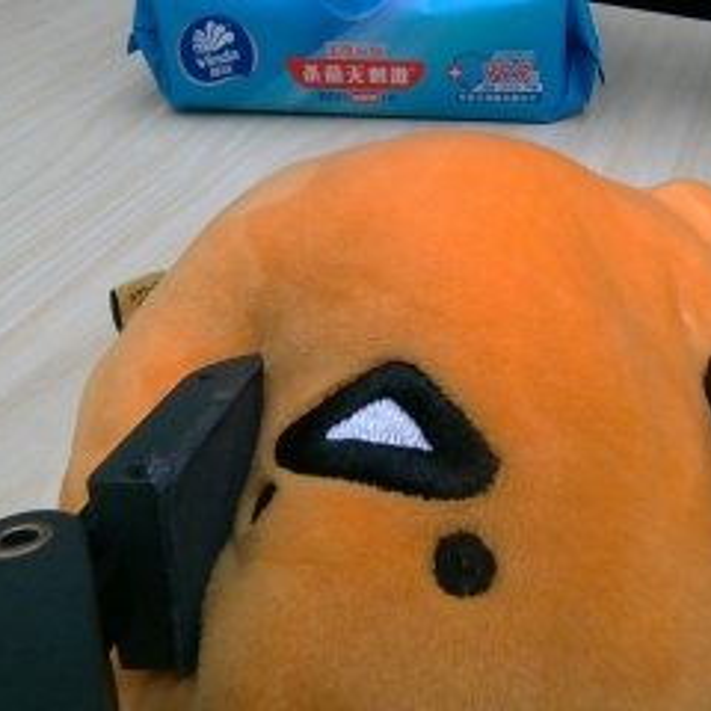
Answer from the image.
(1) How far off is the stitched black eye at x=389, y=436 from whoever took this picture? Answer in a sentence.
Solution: In camera coordinates, the stitched black eye at x=389, y=436 has a depth of 74 millimetres.
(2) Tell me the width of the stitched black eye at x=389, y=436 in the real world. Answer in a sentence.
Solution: The real width of the stitched black eye at x=389, y=436 is roughly 14 millimetres.
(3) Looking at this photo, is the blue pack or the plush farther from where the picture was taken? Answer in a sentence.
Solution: For the blue pack versus the plush, the deeper object is the blue pack.
